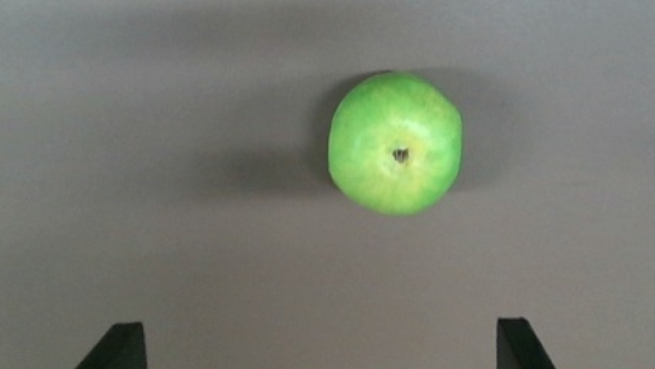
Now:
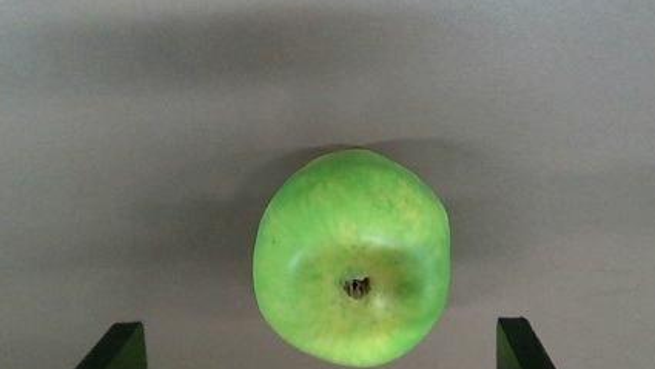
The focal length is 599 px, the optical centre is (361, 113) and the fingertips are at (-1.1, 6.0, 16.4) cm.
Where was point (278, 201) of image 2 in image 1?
[348, 100]
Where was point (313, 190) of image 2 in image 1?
[372, 92]
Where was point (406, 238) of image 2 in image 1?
[433, 123]
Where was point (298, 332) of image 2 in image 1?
[360, 185]
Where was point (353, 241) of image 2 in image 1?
[399, 123]
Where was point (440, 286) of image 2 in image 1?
[455, 157]
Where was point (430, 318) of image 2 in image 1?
[448, 179]
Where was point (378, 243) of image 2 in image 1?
[415, 125]
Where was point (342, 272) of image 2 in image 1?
[391, 143]
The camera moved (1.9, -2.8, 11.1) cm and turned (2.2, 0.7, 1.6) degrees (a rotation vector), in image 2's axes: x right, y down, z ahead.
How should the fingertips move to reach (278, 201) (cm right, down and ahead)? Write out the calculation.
Same point in image 1: (348, 100)
Lens distortion: small
Corrected for the turn = (348, 100) rotated by (-2.2, -0.7, -1.6) degrees = (341, 123)
Shift in y = 123 − 201 = -78 px
Pixels from centre = 123 − 113 = 10 px
Depth = (focal length × move down − pixels from centre × move ahead) ÷ shift = (599 × (-2.8) − 10 × 11.1) ÷ (-78) = (-1677.2 − 111) ÷ (-78) = -1788.2 ÷ (-78) = 22.9 cm
Right of the camera = (x − centre x) × depth ÷ focal length = (278 − 361) × 22.9 ÷ 599 = -3.2 cm
Down from the camera = (y − centre y) × depth ÷ focal length = (201 − 113) × 22.9 ÷ 599 = 3.4 cm
From the fingertips = (right, down, depth) − fingertips = (-3.2, 3.4, 22.9) − (-1.1, 6.0, 16.4) = (-2.1, -2.6, 6.5) cm
Between the fingers? no
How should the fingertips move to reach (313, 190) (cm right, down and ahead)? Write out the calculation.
Same point in image 1: (372, 92)
Lens distortion: small
Corrected for the turn = (372, 92) rotated by (-2.2, -0.7, -1.6) degrees = (364, 115)
Shift in y = 115 − 190 = -75 px
Pixels from centre = 115 − 113 = 2 px
Depth = (focal length × move down − pixels from centre × move ahead) ÷ shift = (599 × (-2.8) − 2 × 11.1) ÷ (-75) = (-1677.2 − 22.2) ÷ (-75) = -1699.4 ÷ (-75) = 22.7 cm
Right of the camera = (x − centre x) × depth ÷ focal length = (313 − 361) × 22.7 ÷ 599 = -1.8 cm
Down from the camera = (y − centre y) × depth ÷ focal length = (190 − 113) × 22.7 ÷ 599 = 2.9 cm
From the fingertips = (right, down, depth) − fingertips = (-1.8, 2.9, 22.7) − (-1.1, 6.0, 16.4) = (-0.7, -3.1, 6.3) cm
Between the fingers? no
